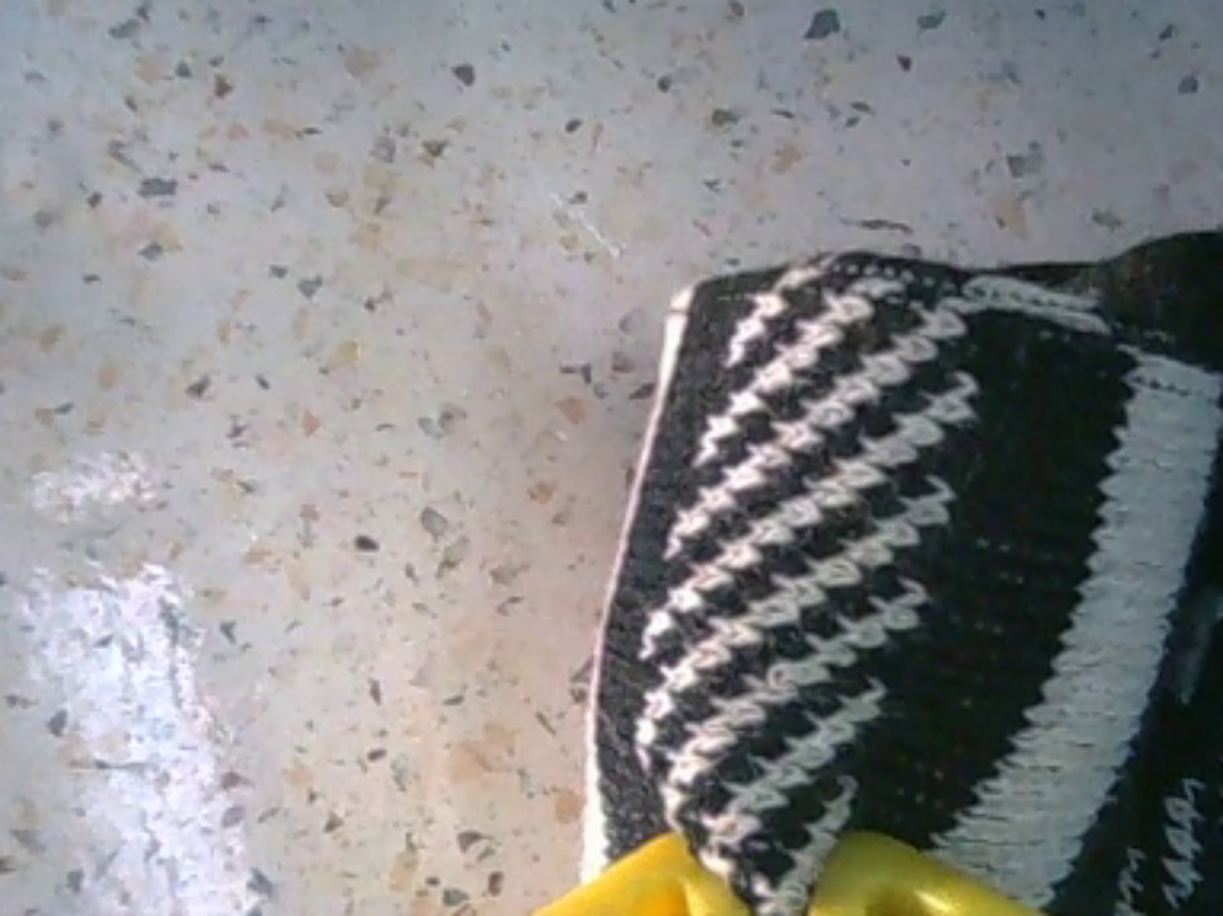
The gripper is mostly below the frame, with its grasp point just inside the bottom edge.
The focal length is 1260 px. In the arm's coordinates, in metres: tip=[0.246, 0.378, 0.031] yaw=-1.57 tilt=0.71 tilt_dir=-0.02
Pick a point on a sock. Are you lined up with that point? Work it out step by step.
Sock: at (1036, 572)
Going straight down, the gripper lands at: (787, 884)
Gap right in the picture ≈ 0.017 m
Gap up in the picture ≈ 0.024 m
Picture right, in the arm's axes = (cos(yaw), sin(yaw)) = (cos(-1.57), sin(-1.57)) = (0.001, -1.000)
Picture up, in the arm's axes = (-sin(yaw), cos(yaw)) = (1.000, 0.001)
Move = gap right × picture right + gap up × picture up = 0.017 × (0.001, -1.000) + 0.024 × (1.000, 0.001) = (0.024, -0.017) m
Target = tip + move = (0.246, 0.378) + (0.024, -0.017) = (0.270, 0.361) m
Distance to move = √(0.024² + (-0.017)²) = 0.029 m
Lined up (within 0.02 m)? 0.029 ≥ 0.02, so no
